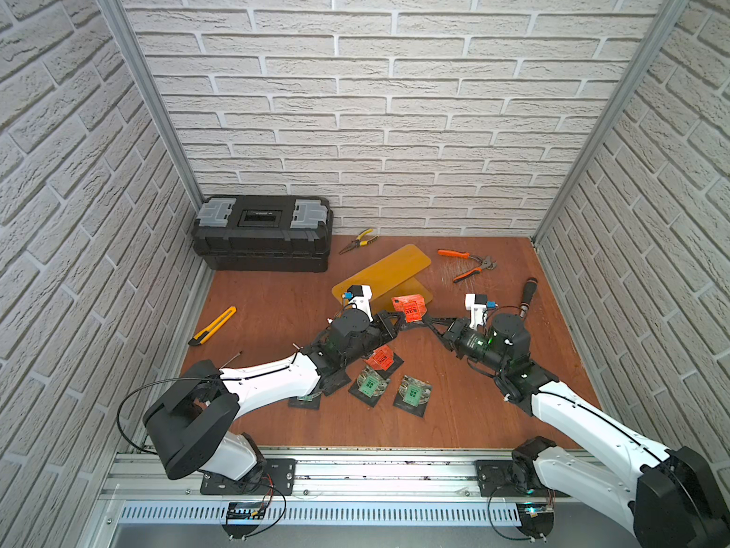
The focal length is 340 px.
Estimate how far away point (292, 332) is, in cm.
99.1
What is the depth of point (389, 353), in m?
0.944
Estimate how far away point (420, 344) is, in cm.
97.1
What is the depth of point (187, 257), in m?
1.087
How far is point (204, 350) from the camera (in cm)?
95.1
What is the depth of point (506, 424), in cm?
83.3
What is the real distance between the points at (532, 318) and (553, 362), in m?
0.143
